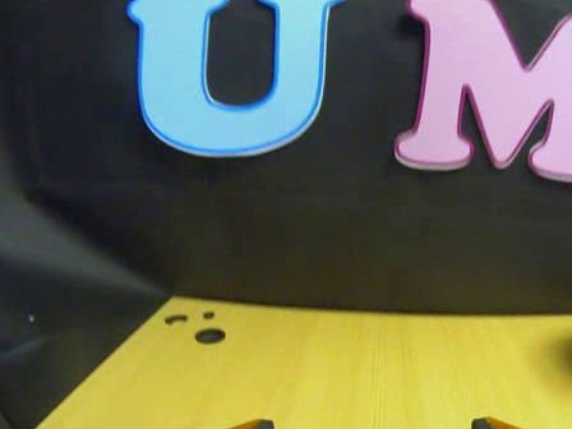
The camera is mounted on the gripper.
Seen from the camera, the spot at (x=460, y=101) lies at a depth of 49.4 cm.
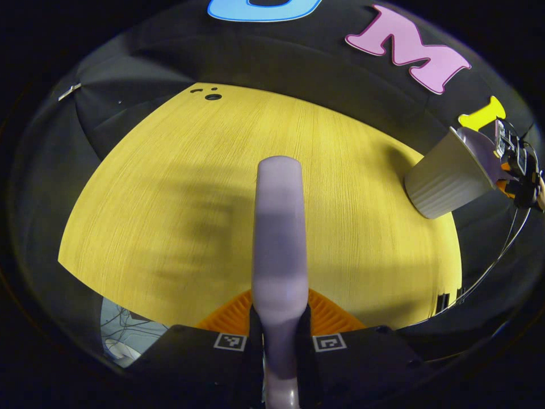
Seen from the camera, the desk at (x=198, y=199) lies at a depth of 28.2 cm.
